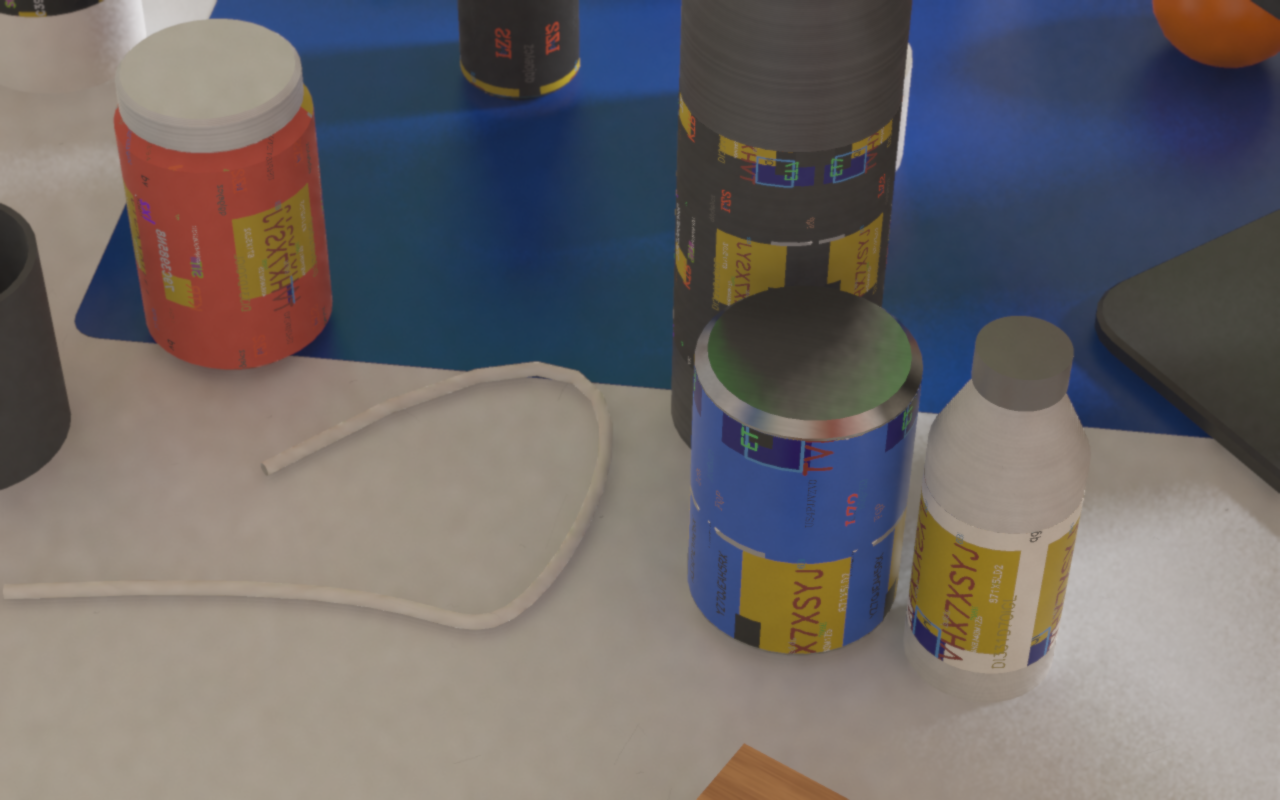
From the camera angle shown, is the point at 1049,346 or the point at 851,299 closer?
the point at 1049,346

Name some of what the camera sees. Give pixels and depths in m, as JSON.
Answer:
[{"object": "bottle", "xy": [998, 518], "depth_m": 0.766}]

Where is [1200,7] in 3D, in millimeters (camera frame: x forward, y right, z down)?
(1062, 244, -171)

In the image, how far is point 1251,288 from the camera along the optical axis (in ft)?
3.184

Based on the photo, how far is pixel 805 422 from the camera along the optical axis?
2.510 ft

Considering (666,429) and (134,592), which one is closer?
(134,592)

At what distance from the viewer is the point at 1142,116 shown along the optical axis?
3.517ft

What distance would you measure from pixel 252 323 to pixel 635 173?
0.197 metres

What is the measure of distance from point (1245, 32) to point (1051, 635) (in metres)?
0.364

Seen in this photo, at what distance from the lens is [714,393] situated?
778mm

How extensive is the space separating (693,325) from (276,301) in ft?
0.536

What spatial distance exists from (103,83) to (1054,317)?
1.414 feet

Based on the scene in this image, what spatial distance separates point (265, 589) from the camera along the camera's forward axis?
33.57 inches

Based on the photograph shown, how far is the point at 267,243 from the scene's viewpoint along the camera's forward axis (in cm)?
90.1

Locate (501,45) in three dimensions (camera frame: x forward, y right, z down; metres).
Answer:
(1.052, -0.060, -0.153)

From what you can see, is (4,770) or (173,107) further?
(173,107)

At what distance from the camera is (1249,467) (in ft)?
2.972

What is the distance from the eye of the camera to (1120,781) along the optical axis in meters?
0.801
